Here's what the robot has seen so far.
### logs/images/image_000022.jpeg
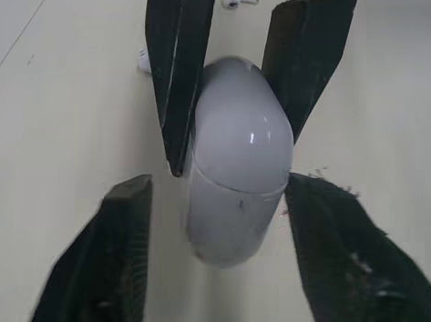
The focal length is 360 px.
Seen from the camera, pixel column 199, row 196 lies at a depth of 7.8 cm.
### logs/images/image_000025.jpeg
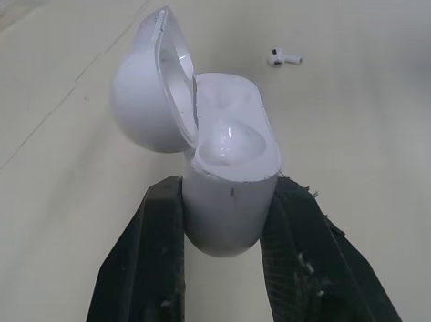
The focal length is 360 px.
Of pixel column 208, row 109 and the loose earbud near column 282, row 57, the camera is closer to pixel column 208, row 109.
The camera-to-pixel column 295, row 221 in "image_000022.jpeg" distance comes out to 7.6 cm.
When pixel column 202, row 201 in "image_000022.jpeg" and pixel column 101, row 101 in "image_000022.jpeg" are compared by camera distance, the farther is pixel column 101, row 101 in "image_000022.jpeg".
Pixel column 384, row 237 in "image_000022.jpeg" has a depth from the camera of 6.9 cm.
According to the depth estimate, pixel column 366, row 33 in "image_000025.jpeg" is 34.0 cm from the camera.
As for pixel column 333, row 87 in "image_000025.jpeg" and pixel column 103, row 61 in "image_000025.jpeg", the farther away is pixel column 103, row 61 in "image_000025.jpeg".
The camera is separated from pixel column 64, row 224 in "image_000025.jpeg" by 19.4 cm.
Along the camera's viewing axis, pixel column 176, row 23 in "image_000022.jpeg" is 7.8 cm out.
